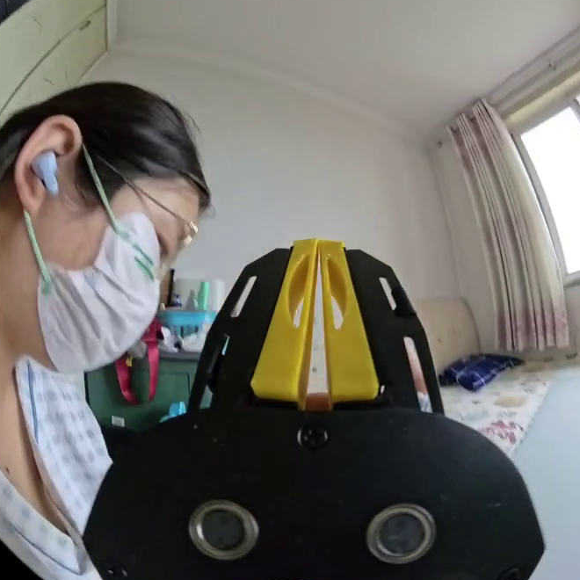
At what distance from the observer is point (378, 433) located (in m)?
0.05

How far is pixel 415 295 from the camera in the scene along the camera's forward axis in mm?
2019

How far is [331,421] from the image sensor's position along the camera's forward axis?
5.3cm

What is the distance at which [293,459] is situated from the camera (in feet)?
0.15
